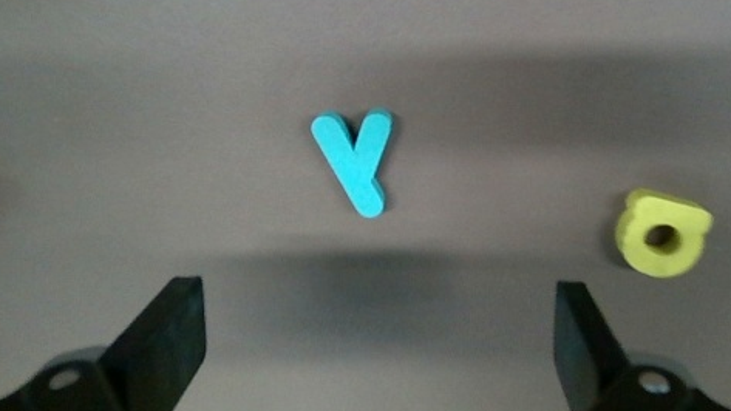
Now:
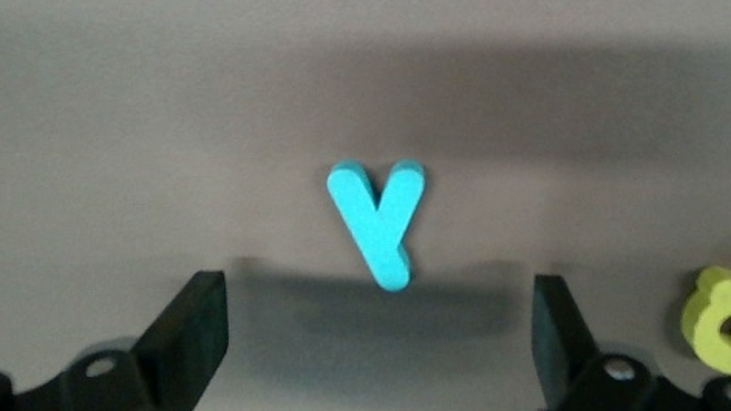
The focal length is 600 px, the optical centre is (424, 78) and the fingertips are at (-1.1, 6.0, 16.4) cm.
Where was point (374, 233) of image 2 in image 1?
[351, 168]
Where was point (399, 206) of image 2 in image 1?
[372, 144]
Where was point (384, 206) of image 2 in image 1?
[359, 145]
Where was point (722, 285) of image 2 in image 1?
[644, 200]
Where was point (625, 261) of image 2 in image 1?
[565, 187]
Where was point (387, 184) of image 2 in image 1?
[361, 127]
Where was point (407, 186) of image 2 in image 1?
[378, 127]
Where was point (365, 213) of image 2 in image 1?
[344, 152]
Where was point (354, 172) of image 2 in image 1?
[333, 118]
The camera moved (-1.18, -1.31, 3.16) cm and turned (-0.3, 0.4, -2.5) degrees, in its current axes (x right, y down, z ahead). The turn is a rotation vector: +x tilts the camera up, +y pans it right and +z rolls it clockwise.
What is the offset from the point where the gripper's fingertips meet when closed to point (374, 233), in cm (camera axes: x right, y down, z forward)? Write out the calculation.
Same point in image 1: (351, 168)
Lens distortion: small
Without the rotation = (351, 168) rotated by (0.3, -0.4, 2.5) degrees = (343, 162)
Shift in y = 162 − 233 = -71 px
Pixels from centre = 162 − 78 = 84 px
Depth = (focal length × move down − pixels from centre × move ahead) / shift = (600 × (-1.31) − 84 × 3.16) / (-71) = (-786 − 265.44) / (-71) = -1051.44 / (-71) = 14.8 cm
Right of the camera = (x − centre x) × depth / focal length = (374 − 424) × 14.8 / 600 = -1.2 cm
Down from the camera = (y − centre y) × depth / focal length = (233 − 78) × 14.8 / 600 = 3.8 cm
From the fingertips = (right, down, depth) − fingertips = (-1.2, 3.8, 14.8) − (-1.1, 6.0, 16.4) = (-0.1, -2.2, -1.6) cm
Between the fingers? no
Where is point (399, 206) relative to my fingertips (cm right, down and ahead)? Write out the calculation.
Same point in image 1: (372, 144)
Lens distortion: small
Without the rotation = (372, 144) rotated by (0.3, -0.4, 2.5) degrees = (365, 138)
Shift in y = 138 − 206 = -68 px
Pixels from centre = 138 − 78 = 60 px
Depth = (focal length × move down − pixels from centre × move ahead) / shift = (600 × (-1.31) − 60 × 3.16) / (-68) = (-786 − 189.6) / (-68) = -975.6 / (-68) = 14.3 cm
Right of the camera = (x − centre x) × depth / focal length = (399 − 424) × 14.3 / 600 = -0.6 cm
Down from the camera = (y − centre y) × depth / focal length = (206 − 78) × 14.3 / 600 = 3.1 cm
From the fingertips = (right, down, depth) − fingertips = (-0.6, 3.1, 14.3) − (-1.1, 6.0, 16.4) = (0.5, -2.9, -2.1) cm
Between the fingers? no
